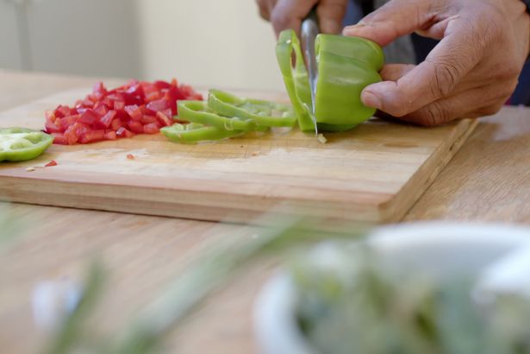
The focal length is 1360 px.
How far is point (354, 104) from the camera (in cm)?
90.6
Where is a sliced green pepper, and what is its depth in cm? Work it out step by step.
Pixel: (332, 79)
Endpoints: (277, 44), (376, 110)
Size in the image = √((376 - 277)² + (110 - 44)²) = 119 px
True size ≈ 8.0 cm
Distance from the camera = focal length · true size / size in the image = 1360 · 8.0 / 119 = 91.4 cm
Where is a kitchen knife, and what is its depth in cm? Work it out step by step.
Pixel: (310, 56)
Endpoints: (312, 9), (315, 134)
Size in the image = √((315 - 312)² + (134 - 9)²) = 125 px
True size ≈ 9.1 cm
Distance from the camera = focal length · true size / size in the image = 1360 · 9.1 / 125 = 99.0 cm
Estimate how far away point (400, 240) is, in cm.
58.4
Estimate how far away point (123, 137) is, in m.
0.922
